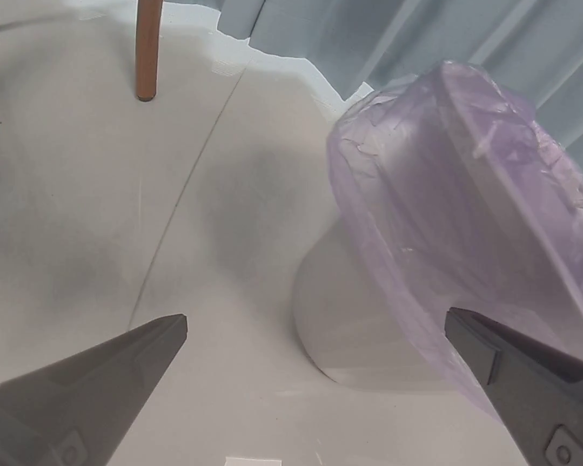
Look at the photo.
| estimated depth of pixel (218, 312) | 26 centimetres |
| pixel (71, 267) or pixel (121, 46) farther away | pixel (121, 46) |
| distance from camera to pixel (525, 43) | 38 centimetres |
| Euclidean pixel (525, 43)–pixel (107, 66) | 79 centimetres |
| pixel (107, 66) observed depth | 32 centimetres |
